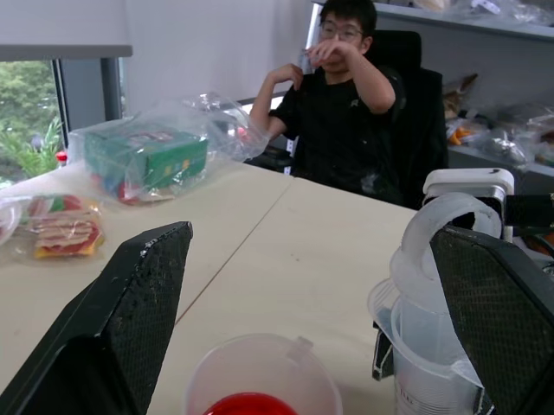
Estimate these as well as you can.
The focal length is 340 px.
[request] Is the distance from the camera to the spot at pixel column 486, row 305 smaller than the distance from the camera to the spot at pixel column 136, row 143? Reply YES or NO.
[reply] YES.
[request] Is the distance from the camera to the spot at pixel column 366, row 105 smaller than the distance from the camera to the spot at pixel column 183, row 105? Reply YES or NO.
[reply] NO.
[request] Is the distance from the camera to the spot at pixel column 132, row 101 smaller than the distance from the camera to the spot at pixel column 519, row 380? Reply YES or NO.
[reply] NO.
[request] Guess how far the spot at pixel column 144, row 303 is from the lens. Report lengths in centimetres.
[reply] 7.0 cm.
[request] The spot at pixel column 132, row 101 and the spot at pixel column 183, row 105: distance in centimetres?
[reply] 28.8 cm.
